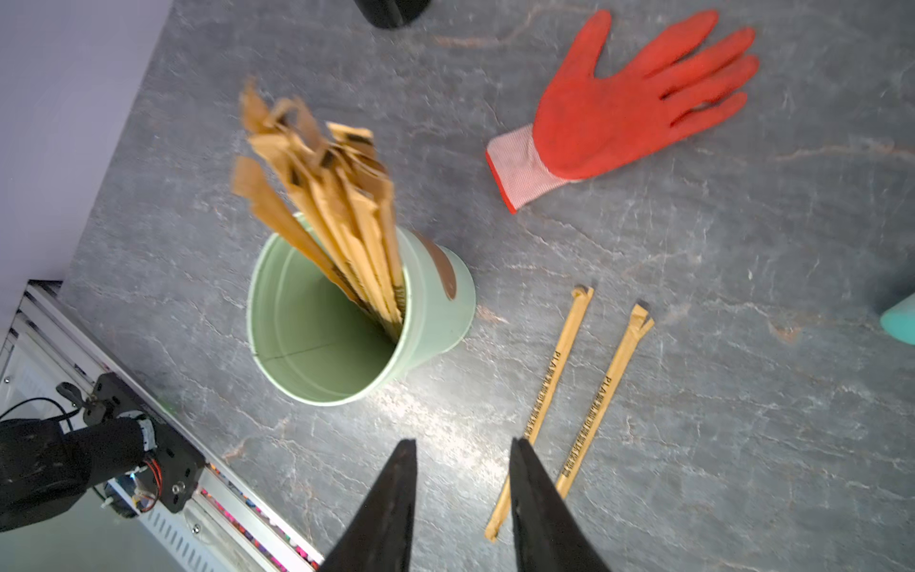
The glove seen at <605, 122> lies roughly 29 centimeters from the fingertips.
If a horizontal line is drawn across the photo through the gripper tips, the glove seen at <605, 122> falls above it.
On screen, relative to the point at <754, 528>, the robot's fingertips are higher.
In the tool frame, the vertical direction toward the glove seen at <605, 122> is up.
